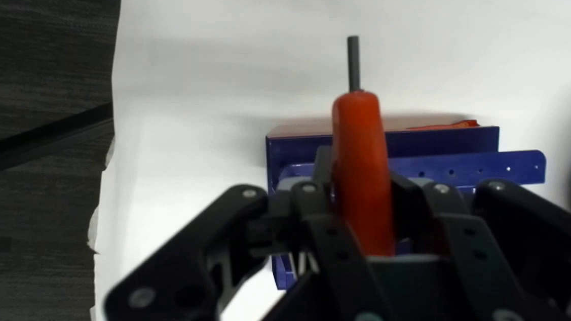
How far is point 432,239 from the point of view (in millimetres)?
108

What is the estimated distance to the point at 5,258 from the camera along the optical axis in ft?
3.412

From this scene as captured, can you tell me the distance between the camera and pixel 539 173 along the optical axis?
0.847 feet

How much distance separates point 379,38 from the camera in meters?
0.326

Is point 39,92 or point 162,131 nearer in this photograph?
point 162,131

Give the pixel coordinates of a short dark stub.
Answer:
(353, 65)

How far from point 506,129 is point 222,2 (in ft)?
0.908

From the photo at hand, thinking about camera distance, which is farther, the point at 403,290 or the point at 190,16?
the point at 190,16

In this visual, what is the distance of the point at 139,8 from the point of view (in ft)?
0.985

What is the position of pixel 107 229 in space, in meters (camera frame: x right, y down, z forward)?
(-0.149, 0.057, 0.308)

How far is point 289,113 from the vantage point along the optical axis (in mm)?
320

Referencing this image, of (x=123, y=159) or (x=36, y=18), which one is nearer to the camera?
(x=123, y=159)

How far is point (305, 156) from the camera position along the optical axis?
0.259 metres

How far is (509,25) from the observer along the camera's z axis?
33.9 centimetres

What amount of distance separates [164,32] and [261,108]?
0.099m

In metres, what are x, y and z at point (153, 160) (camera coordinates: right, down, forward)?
(-0.110, 0.000, 0.308)

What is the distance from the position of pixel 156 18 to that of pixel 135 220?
16.7cm

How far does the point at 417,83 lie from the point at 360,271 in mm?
285
